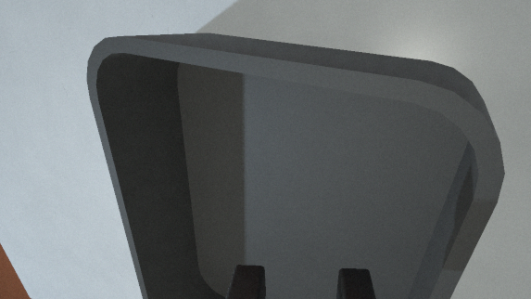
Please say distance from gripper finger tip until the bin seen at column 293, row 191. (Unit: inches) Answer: 3.9
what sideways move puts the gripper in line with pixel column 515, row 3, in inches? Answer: right: 3.4
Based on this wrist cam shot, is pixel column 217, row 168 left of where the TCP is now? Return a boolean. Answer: true
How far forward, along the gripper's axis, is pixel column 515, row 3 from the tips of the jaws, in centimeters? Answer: 6.4
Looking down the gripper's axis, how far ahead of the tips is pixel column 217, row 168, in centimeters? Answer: 12.3
